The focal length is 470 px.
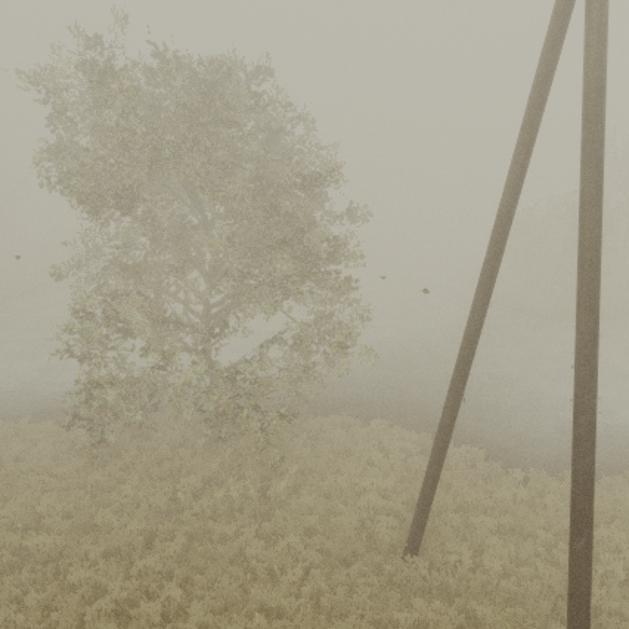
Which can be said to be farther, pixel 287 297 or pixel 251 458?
pixel 251 458

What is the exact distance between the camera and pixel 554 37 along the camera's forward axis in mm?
5451

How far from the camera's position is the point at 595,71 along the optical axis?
512 centimetres

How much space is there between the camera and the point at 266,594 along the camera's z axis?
9.43 meters

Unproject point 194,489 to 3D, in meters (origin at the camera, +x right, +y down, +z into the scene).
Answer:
(-3.12, 4.45, 12.39)

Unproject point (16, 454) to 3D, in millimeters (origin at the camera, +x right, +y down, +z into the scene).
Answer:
(-8818, 4079, 14038)

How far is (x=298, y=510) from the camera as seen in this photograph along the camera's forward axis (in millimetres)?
12093

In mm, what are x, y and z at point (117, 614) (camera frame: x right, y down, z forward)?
(-3801, 5730, 9369)

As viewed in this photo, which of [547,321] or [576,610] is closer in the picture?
[576,610]

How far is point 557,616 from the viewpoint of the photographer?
9222mm

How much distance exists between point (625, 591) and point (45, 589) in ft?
37.5

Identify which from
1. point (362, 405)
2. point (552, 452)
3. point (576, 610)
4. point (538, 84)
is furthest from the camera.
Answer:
point (362, 405)

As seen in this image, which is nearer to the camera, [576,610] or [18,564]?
[576,610]

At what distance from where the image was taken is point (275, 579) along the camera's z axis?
10093mm

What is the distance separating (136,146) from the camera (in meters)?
11.0

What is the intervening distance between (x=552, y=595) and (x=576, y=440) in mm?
5146

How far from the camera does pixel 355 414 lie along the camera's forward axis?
16866 millimetres

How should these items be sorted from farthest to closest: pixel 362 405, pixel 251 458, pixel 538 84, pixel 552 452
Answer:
pixel 362 405 > pixel 552 452 > pixel 251 458 > pixel 538 84

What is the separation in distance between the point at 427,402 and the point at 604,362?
9255 millimetres

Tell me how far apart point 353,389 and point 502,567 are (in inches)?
366

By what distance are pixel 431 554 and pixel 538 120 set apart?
28.1ft

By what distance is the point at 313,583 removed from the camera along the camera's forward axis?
9576 mm
